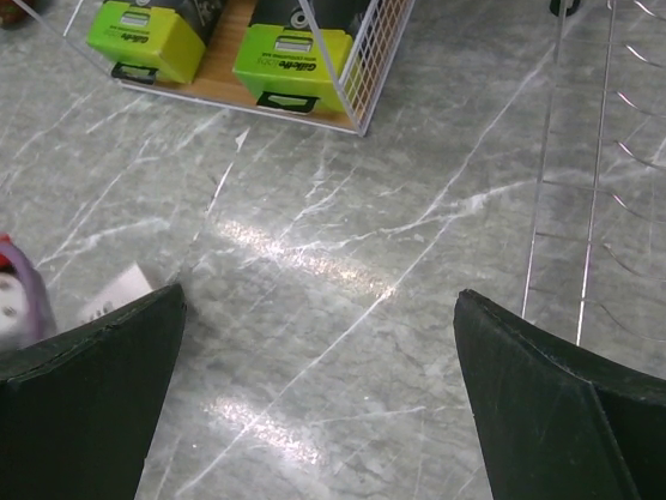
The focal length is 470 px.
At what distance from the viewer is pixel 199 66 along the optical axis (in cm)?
48.3

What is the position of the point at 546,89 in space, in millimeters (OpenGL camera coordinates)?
(181, 136, -393)

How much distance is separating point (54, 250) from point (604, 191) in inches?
20.82

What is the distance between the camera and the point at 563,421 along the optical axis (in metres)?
0.078

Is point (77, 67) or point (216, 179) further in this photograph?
point (77, 67)

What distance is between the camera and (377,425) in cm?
37.0

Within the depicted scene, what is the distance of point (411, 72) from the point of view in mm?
431

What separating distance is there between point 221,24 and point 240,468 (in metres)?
0.431

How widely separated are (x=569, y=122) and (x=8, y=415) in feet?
1.360

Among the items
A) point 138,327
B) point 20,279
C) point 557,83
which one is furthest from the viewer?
point 557,83

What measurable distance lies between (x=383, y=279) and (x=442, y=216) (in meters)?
0.072

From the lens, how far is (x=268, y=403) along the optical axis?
1.305 ft

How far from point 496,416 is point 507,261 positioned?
0.280 m

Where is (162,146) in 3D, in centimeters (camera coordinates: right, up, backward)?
(-17.9, 10.8, -49.1)

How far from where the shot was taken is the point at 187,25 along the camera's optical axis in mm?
451

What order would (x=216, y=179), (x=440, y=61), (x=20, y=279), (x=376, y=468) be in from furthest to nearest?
1. (x=216, y=179)
2. (x=440, y=61)
3. (x=376, y=468)
4. (x=20, y=279)

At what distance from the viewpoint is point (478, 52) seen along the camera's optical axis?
41.7cm

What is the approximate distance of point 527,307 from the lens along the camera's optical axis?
0.359 m

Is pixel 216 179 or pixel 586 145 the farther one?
pixel 216 179

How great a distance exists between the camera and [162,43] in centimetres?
43.4

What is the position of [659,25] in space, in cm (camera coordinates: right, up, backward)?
(26.8, 18.4, -37.9)

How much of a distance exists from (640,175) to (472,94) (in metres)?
0.148
